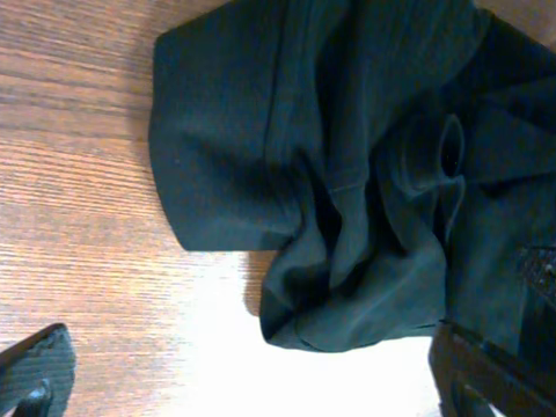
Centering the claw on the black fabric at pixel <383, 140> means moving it seventy-two millimetres to the right and fifteen millimetres up.
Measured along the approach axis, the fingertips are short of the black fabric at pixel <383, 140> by one hundred thirty-two millimetres.
